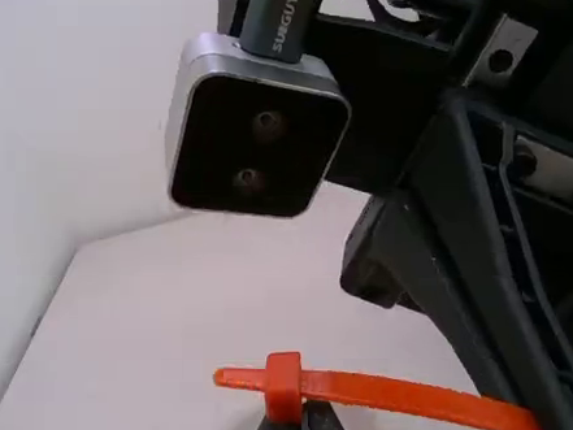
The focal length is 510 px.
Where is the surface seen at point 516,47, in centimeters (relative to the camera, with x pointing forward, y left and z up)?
(12.4, -5.6, 4.1)

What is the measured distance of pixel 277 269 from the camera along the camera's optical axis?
69.9cm

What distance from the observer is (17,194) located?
78.6 cm

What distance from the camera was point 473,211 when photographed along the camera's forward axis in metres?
0.102

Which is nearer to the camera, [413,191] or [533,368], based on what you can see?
[533,368]

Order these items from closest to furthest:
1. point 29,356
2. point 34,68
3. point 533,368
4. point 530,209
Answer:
1. point 533,368
2. point 530,209
3. point 29,356
4. point 34,68

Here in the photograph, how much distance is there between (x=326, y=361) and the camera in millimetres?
513

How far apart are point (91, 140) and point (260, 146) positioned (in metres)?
0.801

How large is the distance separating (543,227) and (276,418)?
79mm

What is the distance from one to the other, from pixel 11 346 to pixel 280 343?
36.3cm

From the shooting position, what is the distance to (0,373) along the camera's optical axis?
2.019ft

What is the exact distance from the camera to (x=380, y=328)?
541mm

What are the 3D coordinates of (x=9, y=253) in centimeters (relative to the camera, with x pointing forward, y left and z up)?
(71.3, 38.8, -5.5)

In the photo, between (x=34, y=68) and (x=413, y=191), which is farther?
(x=34, y=68)

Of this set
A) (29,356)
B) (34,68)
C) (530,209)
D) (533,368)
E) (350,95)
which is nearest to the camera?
(533,368)

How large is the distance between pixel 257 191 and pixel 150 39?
2.449ft

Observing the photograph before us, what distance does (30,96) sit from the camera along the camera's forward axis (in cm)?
81.3

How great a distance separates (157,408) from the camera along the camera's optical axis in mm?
510

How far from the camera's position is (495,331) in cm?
9.1

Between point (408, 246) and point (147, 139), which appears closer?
point (408, 246)

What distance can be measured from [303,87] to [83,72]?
783mm

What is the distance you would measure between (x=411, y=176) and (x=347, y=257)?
42mm

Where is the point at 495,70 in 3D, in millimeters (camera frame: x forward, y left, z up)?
(129, -53, 37)
